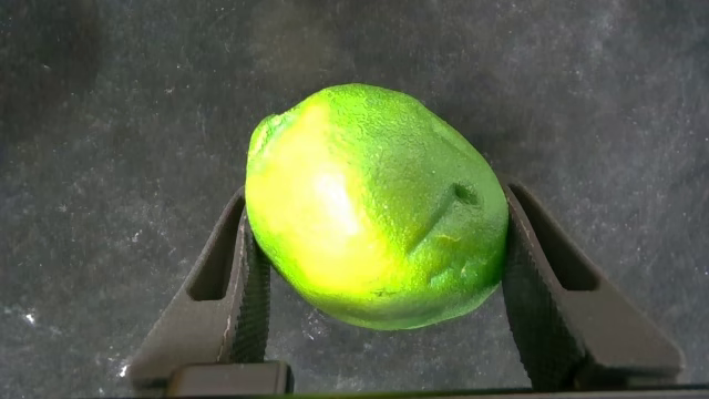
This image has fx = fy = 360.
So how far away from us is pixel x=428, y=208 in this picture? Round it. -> Maybe 3 inches.
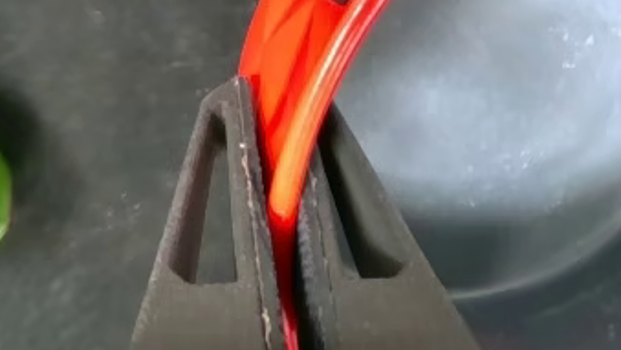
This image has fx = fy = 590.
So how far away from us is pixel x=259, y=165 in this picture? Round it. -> Maybe 4 inches.
